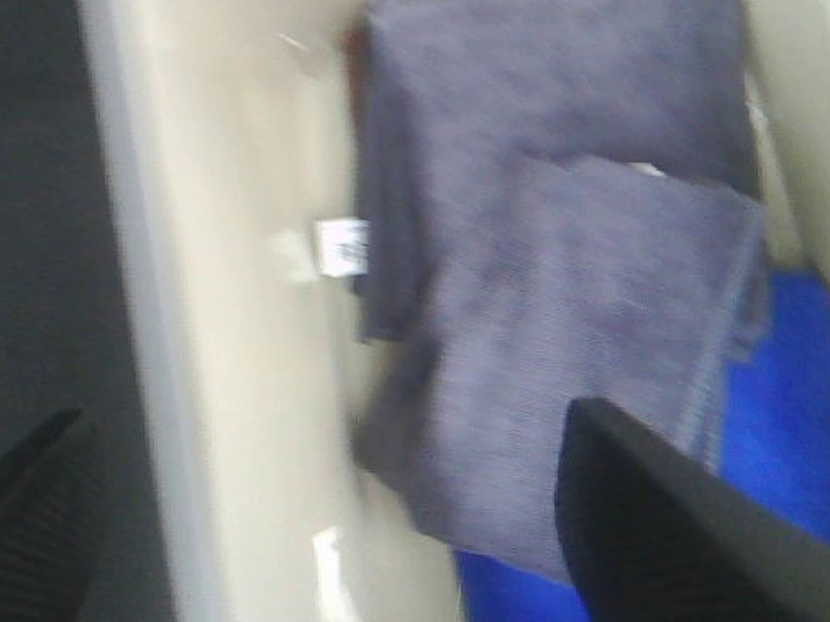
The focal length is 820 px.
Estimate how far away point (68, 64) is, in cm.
45.1
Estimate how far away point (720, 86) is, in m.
0.36
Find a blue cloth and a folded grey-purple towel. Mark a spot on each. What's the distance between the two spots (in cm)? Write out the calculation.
Blue cloth: pixel (783, 430), depth ≈ 35.4 cm
Folded grey-purple towel: pixel (570, 299), depth ≈ 36.0 cm
Offset across the image ≈ 10.5 cm
Depth offset = 36.0 − 35.4 = 0.6 cm
Total distance = √(offset across the image² + depth offset²) = √(10.5² + 0.6²) = 10.5 cm
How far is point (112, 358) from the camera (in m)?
0.42
